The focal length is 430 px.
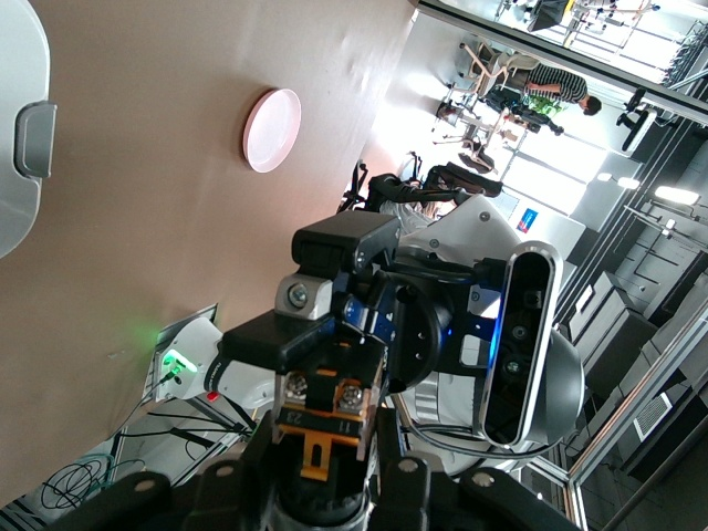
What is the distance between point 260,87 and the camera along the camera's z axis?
82.9 centimetres

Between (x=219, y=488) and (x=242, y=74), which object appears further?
(x=242, y=74)

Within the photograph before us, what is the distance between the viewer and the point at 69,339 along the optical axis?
2.294 feet

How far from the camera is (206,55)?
2.203 feet

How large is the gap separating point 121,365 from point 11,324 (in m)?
0.293

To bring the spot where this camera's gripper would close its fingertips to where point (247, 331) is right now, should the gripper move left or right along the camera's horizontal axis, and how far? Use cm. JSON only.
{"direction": "left", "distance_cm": 2.4}

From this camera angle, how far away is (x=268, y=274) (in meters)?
1.303

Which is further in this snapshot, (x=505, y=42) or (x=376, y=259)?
(x=505, y=42)

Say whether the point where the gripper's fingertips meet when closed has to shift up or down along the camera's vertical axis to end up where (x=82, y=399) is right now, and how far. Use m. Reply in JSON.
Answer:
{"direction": "down", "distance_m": 0.182}

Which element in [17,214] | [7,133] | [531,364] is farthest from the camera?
[17,214]

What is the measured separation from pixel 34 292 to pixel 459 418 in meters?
0.600

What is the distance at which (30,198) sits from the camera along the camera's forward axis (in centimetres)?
36.6

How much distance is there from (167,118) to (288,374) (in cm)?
65.6

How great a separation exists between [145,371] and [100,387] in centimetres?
11.9

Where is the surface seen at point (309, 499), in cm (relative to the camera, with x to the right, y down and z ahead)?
(-1.5, 6.9, 12.8)

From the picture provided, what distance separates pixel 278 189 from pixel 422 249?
871mm

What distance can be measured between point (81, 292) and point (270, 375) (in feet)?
1.403

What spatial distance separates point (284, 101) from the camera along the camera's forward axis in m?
0.906

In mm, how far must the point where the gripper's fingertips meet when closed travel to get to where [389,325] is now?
62

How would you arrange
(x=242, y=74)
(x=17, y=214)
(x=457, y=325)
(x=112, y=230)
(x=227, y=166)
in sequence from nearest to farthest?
(x=457, y=325), (x=17, y=214), (x=112, y=230), (x=242, y=74), (x=227, y=166)

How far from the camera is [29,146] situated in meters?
0.346

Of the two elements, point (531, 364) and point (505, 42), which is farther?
point (505, 42)

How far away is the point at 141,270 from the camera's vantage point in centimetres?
77.6

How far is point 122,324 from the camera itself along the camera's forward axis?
2.632ft

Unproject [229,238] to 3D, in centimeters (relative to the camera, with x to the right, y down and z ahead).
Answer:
(-30.0, -7.5, 100.2)

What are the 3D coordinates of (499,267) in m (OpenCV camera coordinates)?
(0.073, -0.002, 0.221)

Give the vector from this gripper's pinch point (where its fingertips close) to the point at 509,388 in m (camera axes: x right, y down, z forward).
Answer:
(0.088, -0.001, 0.055)
